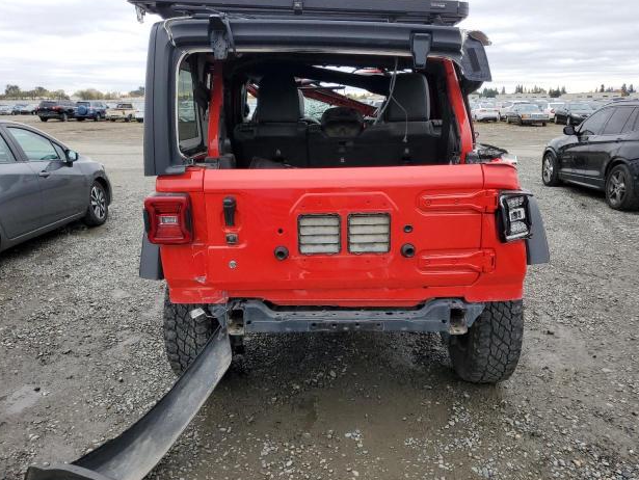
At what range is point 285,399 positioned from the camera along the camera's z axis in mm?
3337

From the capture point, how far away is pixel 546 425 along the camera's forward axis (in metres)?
3.05

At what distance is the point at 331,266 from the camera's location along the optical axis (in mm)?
2707

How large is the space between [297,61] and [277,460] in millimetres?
2647

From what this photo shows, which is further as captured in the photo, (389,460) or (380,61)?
(380,61)

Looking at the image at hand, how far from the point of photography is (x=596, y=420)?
3.08 metres

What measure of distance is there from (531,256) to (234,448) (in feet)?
6.37

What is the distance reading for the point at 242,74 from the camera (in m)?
4.08

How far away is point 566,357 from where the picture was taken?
12.6 ft

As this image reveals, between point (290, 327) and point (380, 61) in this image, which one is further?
point (380, 61)

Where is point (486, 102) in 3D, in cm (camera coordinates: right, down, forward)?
(1234, -1015, 3886)

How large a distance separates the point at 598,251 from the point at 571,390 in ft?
11.4

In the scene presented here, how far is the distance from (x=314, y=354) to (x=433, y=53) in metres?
2.24

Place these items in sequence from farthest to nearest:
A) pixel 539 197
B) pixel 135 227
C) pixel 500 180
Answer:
pixel 539 197
pixel 135 227
pixel 500 180

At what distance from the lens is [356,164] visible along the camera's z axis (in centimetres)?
417

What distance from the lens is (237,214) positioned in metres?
2.63

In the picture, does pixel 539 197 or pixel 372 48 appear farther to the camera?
pixel 539 197

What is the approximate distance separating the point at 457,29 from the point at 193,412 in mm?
2368

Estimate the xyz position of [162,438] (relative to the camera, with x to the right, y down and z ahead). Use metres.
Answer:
(-0.78, 0.98, 2.62)

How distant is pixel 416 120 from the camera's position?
398 centimetres

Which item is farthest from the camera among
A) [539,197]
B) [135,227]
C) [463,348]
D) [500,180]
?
[539,197]

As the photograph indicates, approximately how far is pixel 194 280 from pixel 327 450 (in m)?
1.16

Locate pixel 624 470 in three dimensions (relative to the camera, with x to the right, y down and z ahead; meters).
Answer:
(1.55, 1.17, 2.67)
